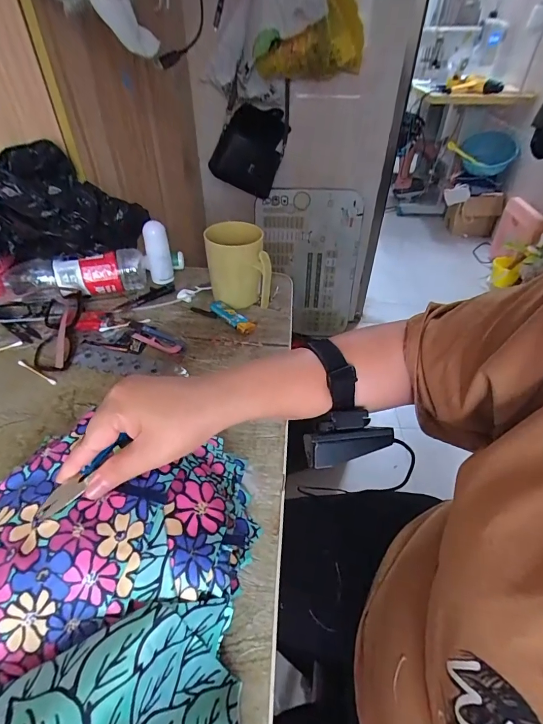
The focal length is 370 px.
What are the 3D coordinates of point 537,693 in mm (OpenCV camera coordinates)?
(111, 139, 154)

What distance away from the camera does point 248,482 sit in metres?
0.359

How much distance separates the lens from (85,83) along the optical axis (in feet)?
1.767

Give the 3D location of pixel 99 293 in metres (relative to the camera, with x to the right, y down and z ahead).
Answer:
(-0.268, -0.106, 0.573)

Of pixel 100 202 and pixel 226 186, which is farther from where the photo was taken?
pixel 226 186

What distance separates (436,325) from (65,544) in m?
0.305

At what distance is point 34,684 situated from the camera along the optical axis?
0.635ft

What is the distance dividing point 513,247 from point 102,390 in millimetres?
2221

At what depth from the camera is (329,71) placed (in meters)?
1.076

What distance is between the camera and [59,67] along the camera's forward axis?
0.490 m

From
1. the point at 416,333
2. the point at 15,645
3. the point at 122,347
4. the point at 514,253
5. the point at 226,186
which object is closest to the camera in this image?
the point at 15,645

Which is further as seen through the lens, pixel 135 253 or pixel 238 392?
pixel 135 253

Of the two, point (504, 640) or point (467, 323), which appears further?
point (467, 323)

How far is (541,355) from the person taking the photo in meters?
0.199

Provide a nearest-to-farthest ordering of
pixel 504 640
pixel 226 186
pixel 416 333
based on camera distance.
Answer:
pixel 504 640 < pixel 416 333 < pixel 226 186

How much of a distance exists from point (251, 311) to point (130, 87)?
459 mm

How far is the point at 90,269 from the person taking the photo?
1.789 ft

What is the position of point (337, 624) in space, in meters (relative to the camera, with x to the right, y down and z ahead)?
(0.073, 0.288, 0.403)

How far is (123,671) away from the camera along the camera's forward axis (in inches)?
7.70

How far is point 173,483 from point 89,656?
10.4 centimetres

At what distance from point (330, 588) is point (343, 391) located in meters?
0.266

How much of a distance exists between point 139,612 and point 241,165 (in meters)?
1.212

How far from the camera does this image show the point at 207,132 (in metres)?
1.201
